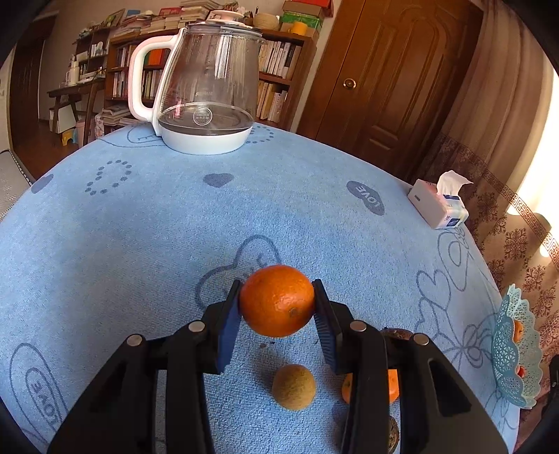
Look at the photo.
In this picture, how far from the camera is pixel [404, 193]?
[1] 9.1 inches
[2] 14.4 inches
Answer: 2
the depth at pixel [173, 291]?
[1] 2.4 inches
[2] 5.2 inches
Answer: 2
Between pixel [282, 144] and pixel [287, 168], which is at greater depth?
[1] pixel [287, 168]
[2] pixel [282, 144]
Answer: 2
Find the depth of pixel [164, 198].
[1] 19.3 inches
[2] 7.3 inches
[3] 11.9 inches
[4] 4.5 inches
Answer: 2
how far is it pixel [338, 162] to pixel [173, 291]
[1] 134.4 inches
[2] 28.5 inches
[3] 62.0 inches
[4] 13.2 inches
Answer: 4
